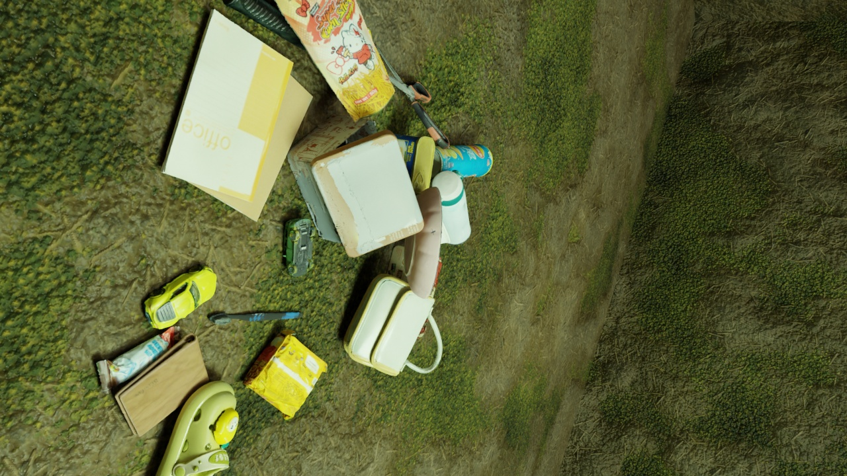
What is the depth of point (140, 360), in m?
0.73
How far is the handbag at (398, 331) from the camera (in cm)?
109.7
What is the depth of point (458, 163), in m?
1.21
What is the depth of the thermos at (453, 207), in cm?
121.0
